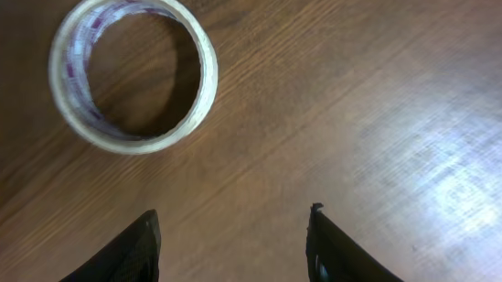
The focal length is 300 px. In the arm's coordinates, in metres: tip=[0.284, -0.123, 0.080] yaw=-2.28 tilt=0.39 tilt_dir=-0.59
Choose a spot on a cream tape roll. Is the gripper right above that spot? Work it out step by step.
Cream tape roll: at (122, 1)
Spot straight below the gripper: (241, 165)
Gap right in the image: about -0.065 m
Gap up in the image: about 0.094 m
Image right, in the arm's axes = (cos(yaw), sin(yaw)) = (cos(-2.28), sin(-2.28)) = (-0.651, -0.759)
Image up, in the arm's axes = (-sin(yaw), cos(yaw)) = (0.759, -0.651)
Move = gap right * image right + gap up * image up = -0.065 * (-0.651, -0.759) + 0.094 * (0.759, -0.651) = (0.114, -0.012) m
Target = tip + move = (0.284, -0.123) + (0.114, -0.012) = (0.398, -0.135) m
Distance to move = sqrt(0.114^2 + (-0.012)^2) = 0.115 m
Lined up (within 0.02 m)? 0.115 >= 0.02, so no
